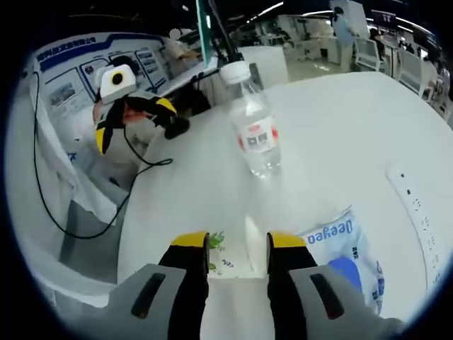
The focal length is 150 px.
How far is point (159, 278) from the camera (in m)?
0.047
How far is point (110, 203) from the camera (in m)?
0.303
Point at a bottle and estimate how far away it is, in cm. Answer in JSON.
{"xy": [248, 106], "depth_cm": 15.5}
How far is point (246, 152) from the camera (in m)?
0.201
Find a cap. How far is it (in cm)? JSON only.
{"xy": [235, 72], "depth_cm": 12.9}
